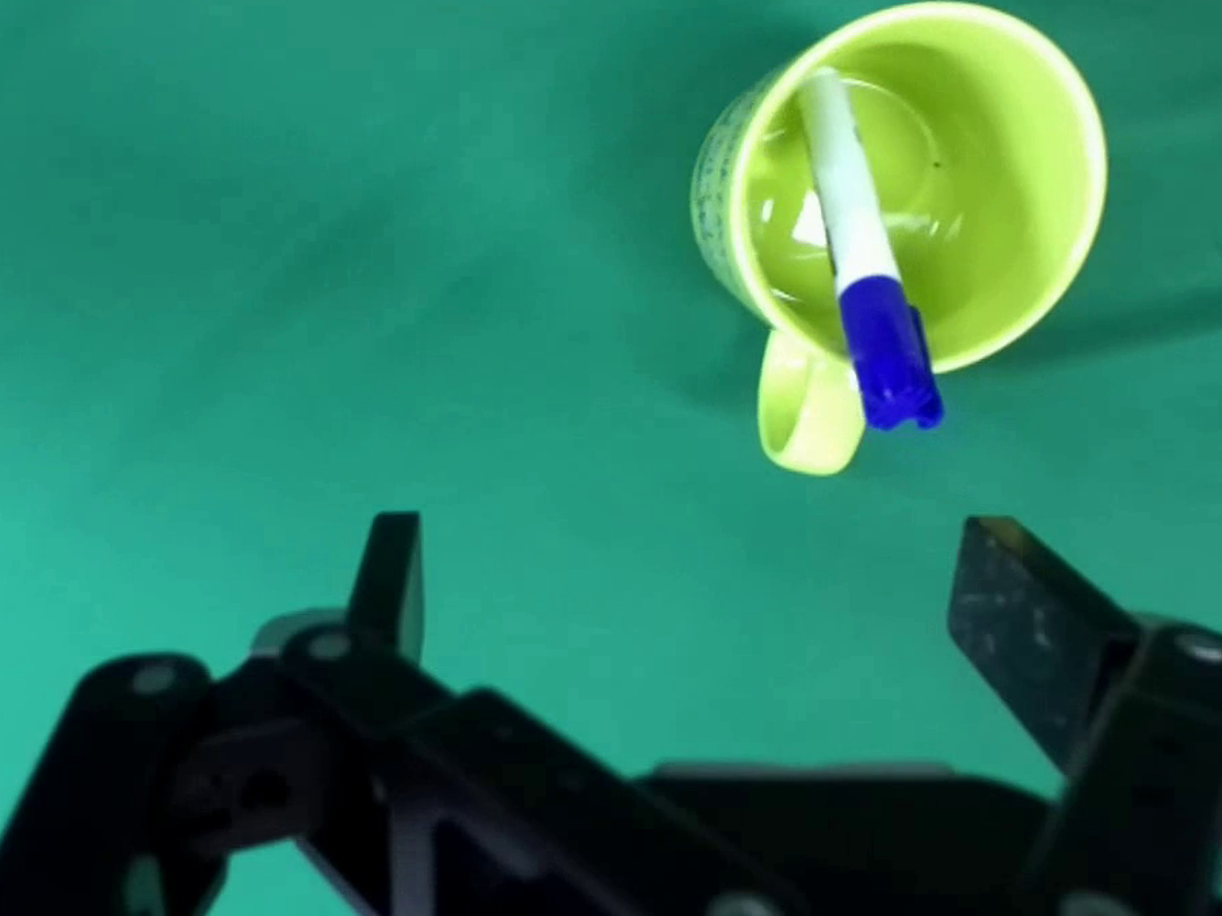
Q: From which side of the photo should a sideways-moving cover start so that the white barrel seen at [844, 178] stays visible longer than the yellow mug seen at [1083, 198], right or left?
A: Right
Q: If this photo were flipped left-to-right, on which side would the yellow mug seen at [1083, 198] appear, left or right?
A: Left
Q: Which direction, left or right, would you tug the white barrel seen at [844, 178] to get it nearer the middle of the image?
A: Left
